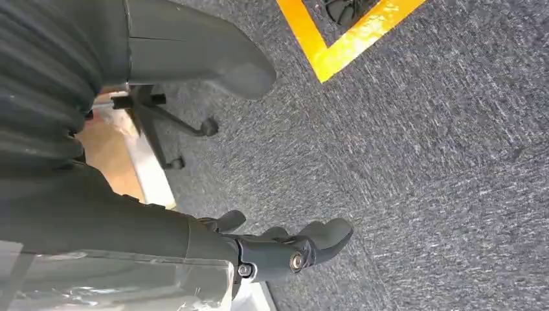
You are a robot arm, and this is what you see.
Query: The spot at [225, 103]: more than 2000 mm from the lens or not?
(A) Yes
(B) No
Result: B
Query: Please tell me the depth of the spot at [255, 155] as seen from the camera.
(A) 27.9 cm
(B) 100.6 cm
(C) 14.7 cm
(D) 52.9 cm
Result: B
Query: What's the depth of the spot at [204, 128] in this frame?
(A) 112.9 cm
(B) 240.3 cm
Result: A
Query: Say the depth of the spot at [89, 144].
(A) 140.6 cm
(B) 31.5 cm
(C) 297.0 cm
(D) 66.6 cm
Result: A
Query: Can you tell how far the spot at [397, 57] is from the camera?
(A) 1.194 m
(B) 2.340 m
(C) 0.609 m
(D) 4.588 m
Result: C
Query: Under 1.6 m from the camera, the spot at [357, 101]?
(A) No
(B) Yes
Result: B
